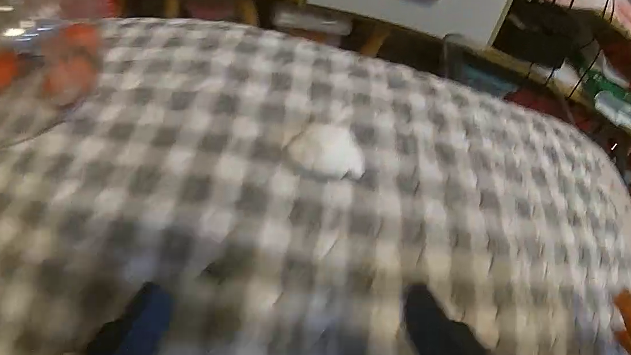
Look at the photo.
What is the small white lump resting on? The checkered tablecloth
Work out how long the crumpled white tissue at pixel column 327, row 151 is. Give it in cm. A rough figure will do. 4 cm.
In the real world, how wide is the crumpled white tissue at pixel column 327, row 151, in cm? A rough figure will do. 3 cm.
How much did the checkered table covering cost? The photo doesn't show its price, so I can't tell.
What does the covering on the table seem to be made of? Woven fabric, it seems
